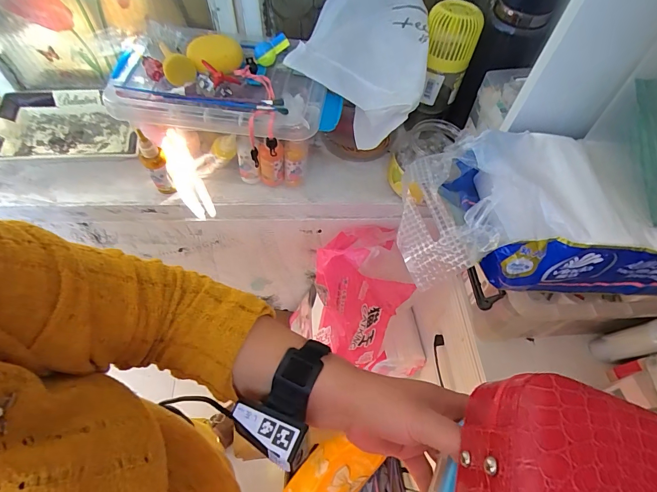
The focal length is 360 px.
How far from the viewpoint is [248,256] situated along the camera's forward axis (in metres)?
0.697

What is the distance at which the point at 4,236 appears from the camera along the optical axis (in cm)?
23.6

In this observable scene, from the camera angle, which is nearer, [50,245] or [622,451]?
[622,451]

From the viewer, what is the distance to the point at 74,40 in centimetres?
57.4

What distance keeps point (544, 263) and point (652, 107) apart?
195 mm

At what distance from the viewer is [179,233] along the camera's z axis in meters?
0.623

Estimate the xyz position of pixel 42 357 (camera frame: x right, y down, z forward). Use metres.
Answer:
(-0.180, 0.070, 0.224)

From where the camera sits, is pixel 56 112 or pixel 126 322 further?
pixel 56 112

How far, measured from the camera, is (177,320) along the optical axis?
1.051 ft

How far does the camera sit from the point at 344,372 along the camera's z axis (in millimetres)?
314

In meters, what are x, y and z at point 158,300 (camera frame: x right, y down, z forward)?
(-0.148, 0.048, 0.310)

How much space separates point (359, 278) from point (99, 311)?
0.346 meters

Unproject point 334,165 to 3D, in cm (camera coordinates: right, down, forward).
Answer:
(1.0, -14.0, 62.0)

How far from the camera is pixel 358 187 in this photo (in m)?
0.601

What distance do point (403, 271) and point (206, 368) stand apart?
0.303 m

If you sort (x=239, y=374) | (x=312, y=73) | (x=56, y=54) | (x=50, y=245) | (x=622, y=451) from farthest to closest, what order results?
(x=56, y=54) > (x=312, y=73) > (x=239, y=374) > (x=50, y=245) > (x=622, y=451)

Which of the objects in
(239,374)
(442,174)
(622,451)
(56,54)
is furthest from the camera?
(56,54)

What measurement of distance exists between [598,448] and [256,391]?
0.829 ft

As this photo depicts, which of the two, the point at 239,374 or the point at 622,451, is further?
the point at 239,374

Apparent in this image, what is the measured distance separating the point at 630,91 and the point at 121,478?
1.791 ft

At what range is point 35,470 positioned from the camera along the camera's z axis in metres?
0.180

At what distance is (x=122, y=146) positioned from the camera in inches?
24.58

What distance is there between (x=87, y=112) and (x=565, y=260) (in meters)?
0.783
